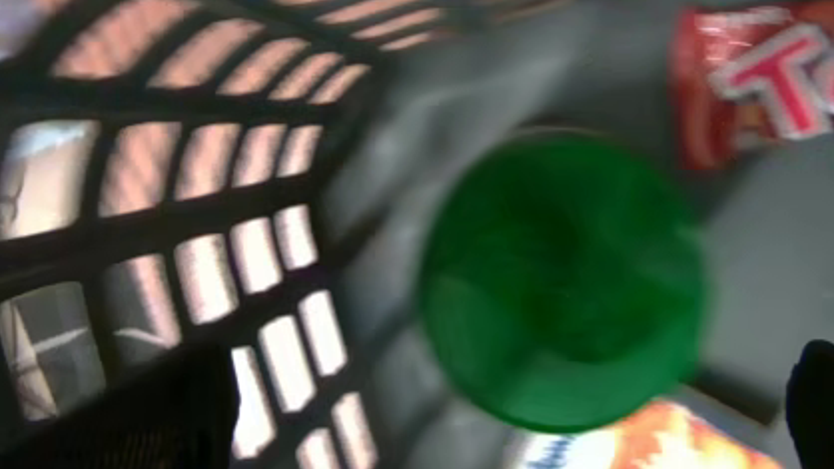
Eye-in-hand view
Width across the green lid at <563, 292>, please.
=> I'd put it at 6.0 cm.
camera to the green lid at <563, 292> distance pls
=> I'd estimate 13.7 cm.
